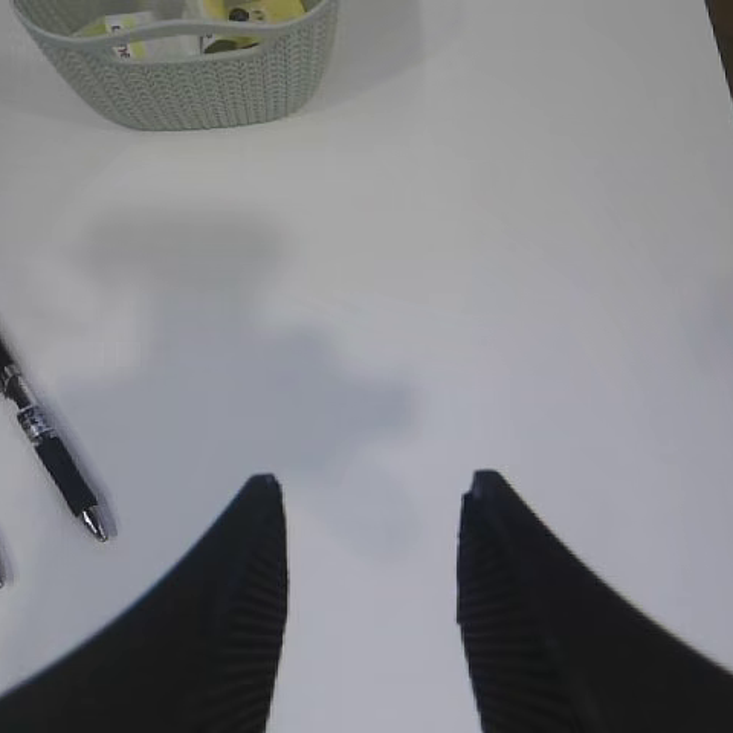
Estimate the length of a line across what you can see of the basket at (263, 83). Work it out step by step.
True size ~ 12.8 cm
Edges: (54, 65), (326, 65)
Size in pixels = 326 - 54 = 272 px
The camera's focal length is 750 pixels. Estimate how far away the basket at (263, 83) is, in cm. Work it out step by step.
Depth = focal length * true size / size in pixels = 750 * 12.8 / 272 = 35.3 cm
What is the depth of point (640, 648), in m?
0.072
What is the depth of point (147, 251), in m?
0.393
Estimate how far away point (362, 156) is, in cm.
41.6
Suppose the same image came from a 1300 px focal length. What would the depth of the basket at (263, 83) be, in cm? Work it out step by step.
Depth = focal length * true size / size in pixels = 1300 * 12.8 / 272 = 61.2 cm
